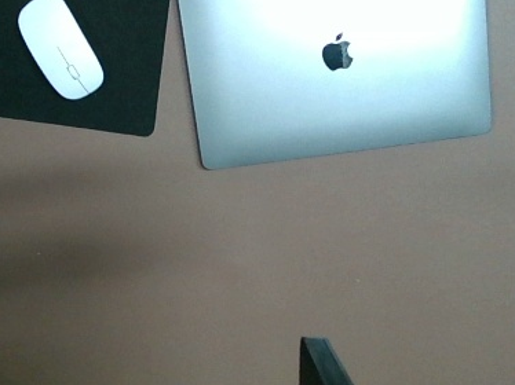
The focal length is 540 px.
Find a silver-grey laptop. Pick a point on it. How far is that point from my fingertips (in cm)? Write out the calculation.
Where the fingertips would meet: at (145, 351), depth: about 16.4 cm
Silver-grey laptop: at (347, 47), depth: about 54.2 cm
Ahead = object depth - fingertip depth = 54.2 - 16.4 = 37.8 cm
Right of the fingertips: about 18.2 cm
Down from the fingertips: about -16.7 cm
Total distance = sqrt(ahead^2 + right^2 + down^2) = sqrt(37.8^2 + 18.2^2 + (-16.7)^2) = 45.2 cm
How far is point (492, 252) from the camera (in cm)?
57.5
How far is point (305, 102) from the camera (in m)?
0.56
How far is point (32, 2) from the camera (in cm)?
54.9
